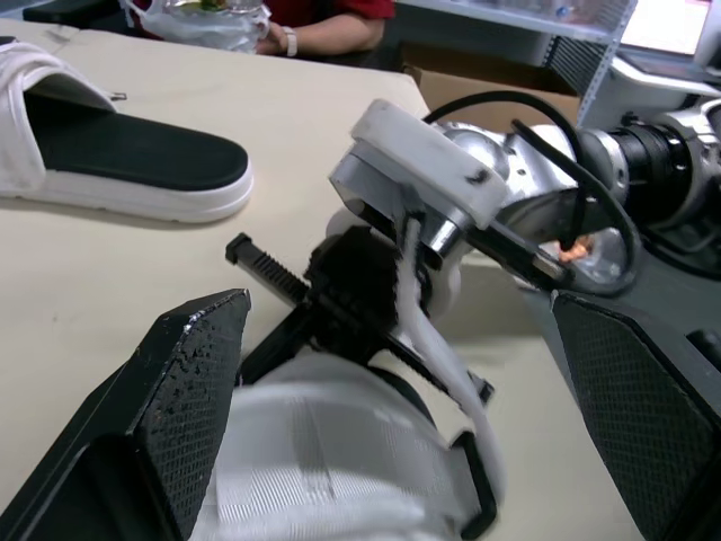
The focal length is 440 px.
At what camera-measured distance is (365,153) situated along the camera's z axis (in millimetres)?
128

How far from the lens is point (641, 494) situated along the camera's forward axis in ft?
0.23

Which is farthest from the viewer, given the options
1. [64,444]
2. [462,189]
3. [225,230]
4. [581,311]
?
[225,230]

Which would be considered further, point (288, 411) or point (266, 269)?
point (266, 269)

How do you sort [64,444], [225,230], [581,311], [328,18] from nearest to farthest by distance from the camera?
[64,444] → [581,311] → [225,230] → [328,18]

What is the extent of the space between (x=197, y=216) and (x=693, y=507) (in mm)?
261

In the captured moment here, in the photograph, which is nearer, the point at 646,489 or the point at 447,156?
the point at 646,489

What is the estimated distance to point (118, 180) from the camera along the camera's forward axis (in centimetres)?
25.2

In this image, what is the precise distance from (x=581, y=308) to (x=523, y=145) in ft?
0.52

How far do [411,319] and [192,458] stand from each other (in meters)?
0.07

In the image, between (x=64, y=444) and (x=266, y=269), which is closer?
(x=64, y=444)

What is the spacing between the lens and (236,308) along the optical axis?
0.313 feet

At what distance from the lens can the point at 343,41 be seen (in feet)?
2.99

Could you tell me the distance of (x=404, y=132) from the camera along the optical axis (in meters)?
0.12

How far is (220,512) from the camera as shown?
10.9 centimetres

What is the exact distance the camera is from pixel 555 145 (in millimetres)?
232

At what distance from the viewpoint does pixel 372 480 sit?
0.403 ft

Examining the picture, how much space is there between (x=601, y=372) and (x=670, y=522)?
0.083 ft

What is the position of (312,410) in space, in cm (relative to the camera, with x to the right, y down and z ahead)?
(-1.5, 4.2, 13.2)

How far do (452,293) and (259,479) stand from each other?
99mm

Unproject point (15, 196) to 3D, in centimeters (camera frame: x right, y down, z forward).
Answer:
(-20.3, -4.3, 25.5)

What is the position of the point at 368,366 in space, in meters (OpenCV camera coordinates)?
(0.002, 0.036, 0.164)
